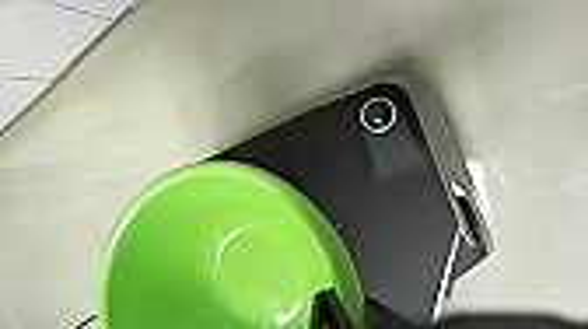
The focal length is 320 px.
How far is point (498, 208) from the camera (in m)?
0.673
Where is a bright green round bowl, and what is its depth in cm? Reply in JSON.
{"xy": [225, 253], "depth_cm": 17.9}
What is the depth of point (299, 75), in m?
0.859
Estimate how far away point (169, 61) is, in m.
1.085
